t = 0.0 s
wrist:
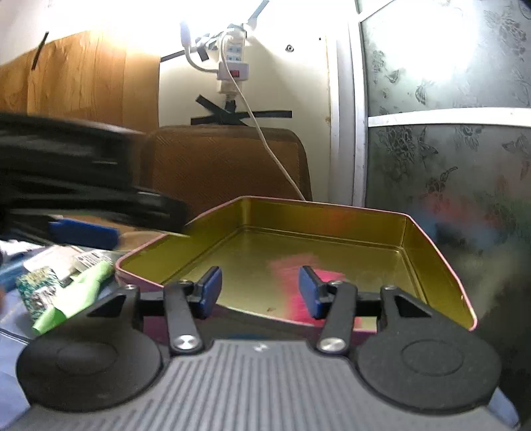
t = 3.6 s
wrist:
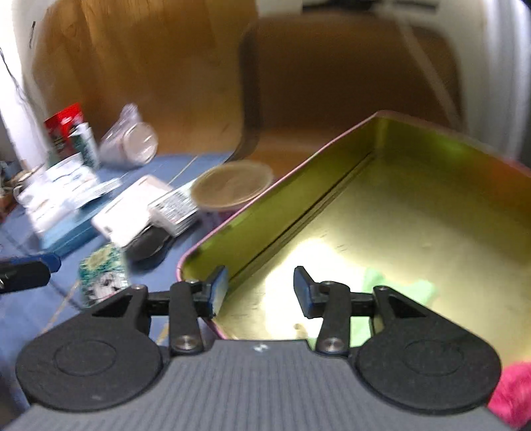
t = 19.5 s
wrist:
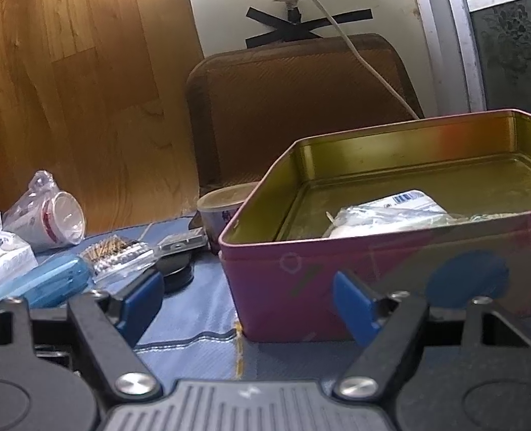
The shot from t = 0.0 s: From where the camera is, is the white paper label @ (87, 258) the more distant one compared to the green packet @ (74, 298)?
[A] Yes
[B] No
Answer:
A
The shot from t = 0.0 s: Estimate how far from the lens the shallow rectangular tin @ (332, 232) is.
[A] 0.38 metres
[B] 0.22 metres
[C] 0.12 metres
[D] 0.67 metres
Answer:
A
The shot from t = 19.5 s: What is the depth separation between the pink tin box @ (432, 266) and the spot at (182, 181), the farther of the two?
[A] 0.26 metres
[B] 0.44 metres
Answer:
B
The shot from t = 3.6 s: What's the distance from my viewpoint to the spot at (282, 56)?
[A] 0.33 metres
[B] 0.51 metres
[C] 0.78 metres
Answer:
A
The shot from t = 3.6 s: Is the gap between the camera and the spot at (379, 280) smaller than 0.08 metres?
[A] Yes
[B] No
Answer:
B
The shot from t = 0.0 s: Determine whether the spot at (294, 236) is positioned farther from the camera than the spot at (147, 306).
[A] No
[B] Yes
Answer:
B
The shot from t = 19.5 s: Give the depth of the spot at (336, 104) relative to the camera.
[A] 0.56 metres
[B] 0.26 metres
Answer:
A
